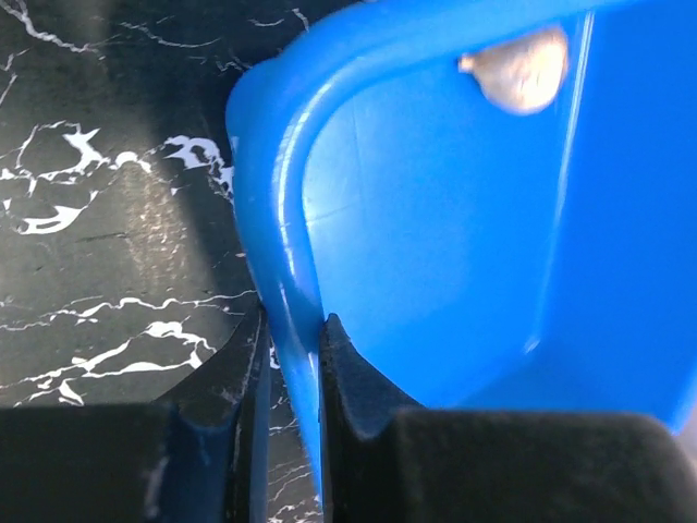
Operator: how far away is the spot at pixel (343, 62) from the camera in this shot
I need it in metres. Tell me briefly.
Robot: That's 0.109m.
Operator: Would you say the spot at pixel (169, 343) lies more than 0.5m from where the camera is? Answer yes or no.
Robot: no
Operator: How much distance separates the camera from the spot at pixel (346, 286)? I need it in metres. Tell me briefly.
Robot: 0.276m, roughly.
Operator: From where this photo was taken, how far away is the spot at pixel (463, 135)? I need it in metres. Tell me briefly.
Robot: The depth is 0.273m.
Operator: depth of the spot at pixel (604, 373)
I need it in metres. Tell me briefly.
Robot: Looks like 0.362m.
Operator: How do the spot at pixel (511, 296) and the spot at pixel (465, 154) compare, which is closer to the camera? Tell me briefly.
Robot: That would be the spot at pixel (465, 154).
